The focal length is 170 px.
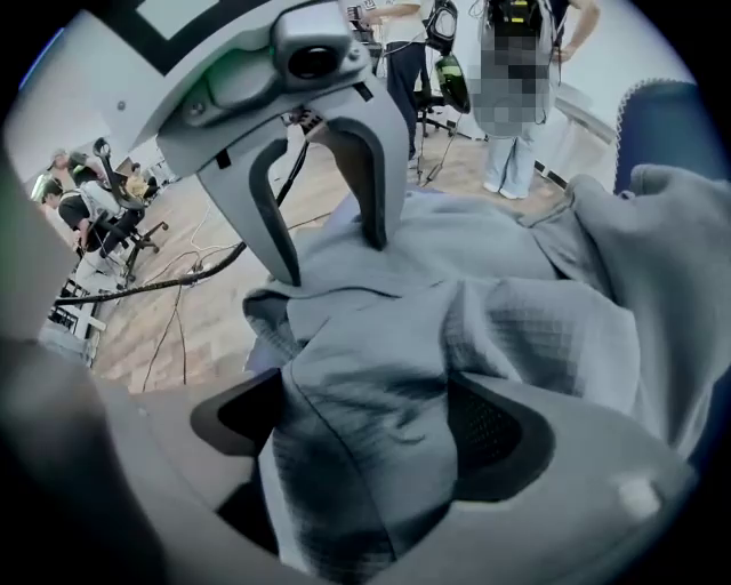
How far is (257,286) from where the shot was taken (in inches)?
26.28

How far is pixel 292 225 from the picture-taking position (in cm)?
84.8

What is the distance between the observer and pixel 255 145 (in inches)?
2.40

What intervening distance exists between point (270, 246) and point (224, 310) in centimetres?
76.3

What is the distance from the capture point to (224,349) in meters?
0.543

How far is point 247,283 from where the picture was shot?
2.229 ft

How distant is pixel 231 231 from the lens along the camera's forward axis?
2.970 ft

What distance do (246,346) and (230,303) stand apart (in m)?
0.228

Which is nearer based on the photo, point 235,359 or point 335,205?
point 235,359

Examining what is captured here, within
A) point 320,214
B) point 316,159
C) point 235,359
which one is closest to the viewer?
point 235,359

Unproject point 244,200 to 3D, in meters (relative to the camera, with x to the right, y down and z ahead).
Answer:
(-0.060, -0.046, 0.073)

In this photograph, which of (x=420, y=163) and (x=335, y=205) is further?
(x=420, y=163)

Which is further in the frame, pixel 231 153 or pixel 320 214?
pixel 320 214

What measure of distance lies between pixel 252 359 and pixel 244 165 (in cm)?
13.8

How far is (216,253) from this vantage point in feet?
2.697

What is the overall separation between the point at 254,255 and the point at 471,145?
7.485ft

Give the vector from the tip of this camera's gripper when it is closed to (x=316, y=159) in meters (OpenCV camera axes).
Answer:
(-0.407, -1.231, 1.222)

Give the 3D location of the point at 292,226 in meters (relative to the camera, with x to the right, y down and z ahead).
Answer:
(-0.365, -0.326, 0.842)

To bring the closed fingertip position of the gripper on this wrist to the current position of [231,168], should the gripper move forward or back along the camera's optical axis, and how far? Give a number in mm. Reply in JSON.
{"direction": "back", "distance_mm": 45}

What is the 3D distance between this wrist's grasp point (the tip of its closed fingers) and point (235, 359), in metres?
0.652

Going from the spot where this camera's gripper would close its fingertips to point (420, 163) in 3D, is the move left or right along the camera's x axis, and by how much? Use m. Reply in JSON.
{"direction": "right", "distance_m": 0.449}

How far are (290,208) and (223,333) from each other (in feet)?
2.521

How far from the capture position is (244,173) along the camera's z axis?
0.066 m

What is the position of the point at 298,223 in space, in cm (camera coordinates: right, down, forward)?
(-33.8, -34.7, 85.2)

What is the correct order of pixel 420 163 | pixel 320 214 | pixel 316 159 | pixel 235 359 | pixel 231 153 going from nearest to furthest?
pixel 231 153 → pixel 235 359 → pixel 320 214 → pixel 420 163 → pixel 316 159

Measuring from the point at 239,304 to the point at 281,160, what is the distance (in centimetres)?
166.3

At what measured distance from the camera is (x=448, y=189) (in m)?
0.911
